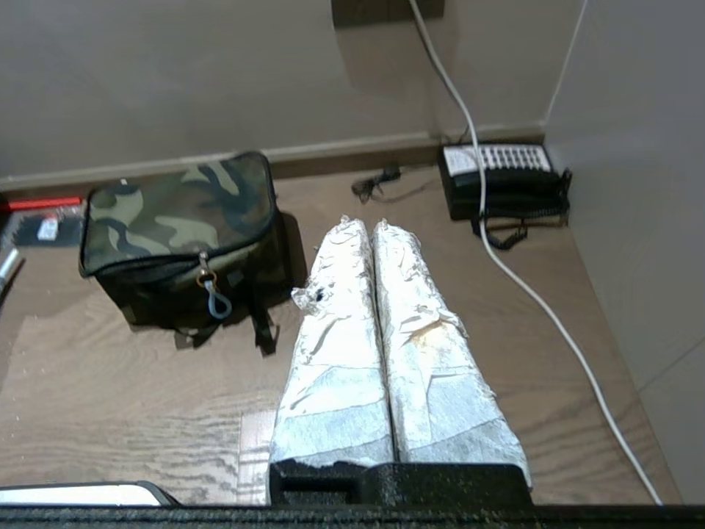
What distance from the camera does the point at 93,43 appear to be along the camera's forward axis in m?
0.745

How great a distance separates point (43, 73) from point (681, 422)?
3.616 feet

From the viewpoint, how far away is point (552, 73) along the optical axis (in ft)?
2.832

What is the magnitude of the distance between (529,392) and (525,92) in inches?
21.35

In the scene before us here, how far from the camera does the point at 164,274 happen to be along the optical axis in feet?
2.305

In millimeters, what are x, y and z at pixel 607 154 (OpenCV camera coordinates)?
(390, -168, 742)

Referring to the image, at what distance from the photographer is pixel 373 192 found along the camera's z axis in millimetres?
970

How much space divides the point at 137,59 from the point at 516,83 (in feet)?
2.186

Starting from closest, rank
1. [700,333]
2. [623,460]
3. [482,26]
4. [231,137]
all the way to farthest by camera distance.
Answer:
[700,333]
[623,460]
[482,26]
[231,137]

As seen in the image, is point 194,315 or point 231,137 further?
point 231,137

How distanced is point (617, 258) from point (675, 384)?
0.199 metres

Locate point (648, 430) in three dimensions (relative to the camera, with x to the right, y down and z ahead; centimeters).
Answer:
(42.1, 23.7, 68.9)

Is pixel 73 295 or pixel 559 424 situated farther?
pixel 73 295

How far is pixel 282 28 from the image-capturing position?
2.476 feet

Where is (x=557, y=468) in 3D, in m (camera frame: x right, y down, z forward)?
(0.283, 0.283, 0.664)

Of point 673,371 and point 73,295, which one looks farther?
point 73,295

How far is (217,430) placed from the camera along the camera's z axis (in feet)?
2.341

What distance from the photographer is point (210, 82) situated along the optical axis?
2.694 ft

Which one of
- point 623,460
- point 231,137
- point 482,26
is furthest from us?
point 231,137

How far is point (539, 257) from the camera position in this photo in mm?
860

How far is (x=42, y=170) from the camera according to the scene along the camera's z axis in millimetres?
947

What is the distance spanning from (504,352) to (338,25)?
586mm

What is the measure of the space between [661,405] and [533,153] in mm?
506
